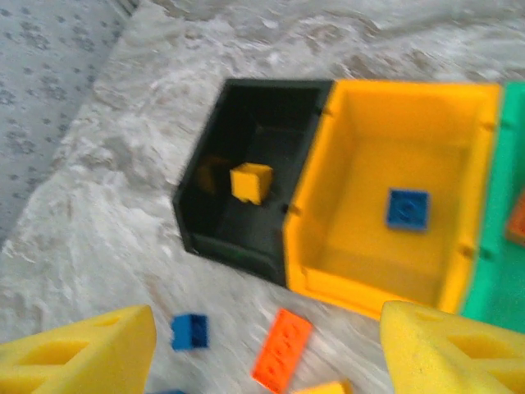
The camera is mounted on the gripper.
the black bin at <234, 247> approach depth from the jaw tips: 17.8 centimeters
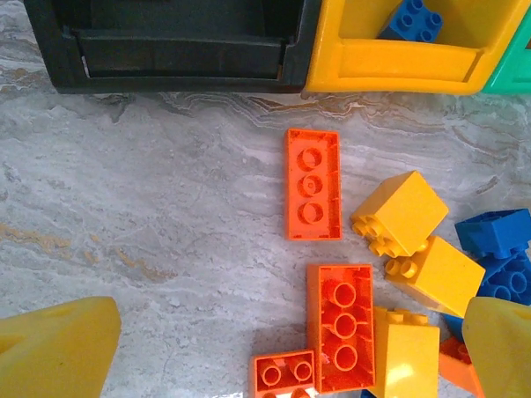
the black bin at <177, 55> approach depth from the jaw tips: 10.2 centimeters
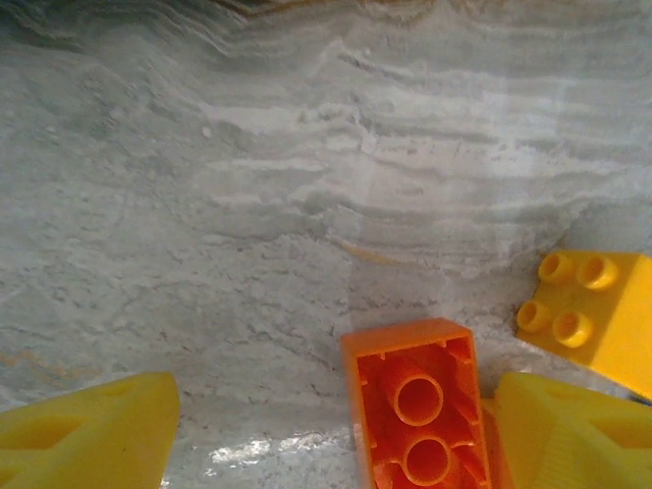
the yellow brick at <586, 311> approach depth from the jaw tips: 1.8 centimeters
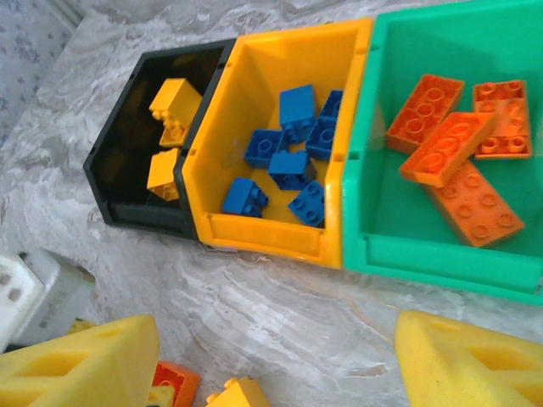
the containers at <270, 240> approach depth from the jaw tips: 13.9 centimeters
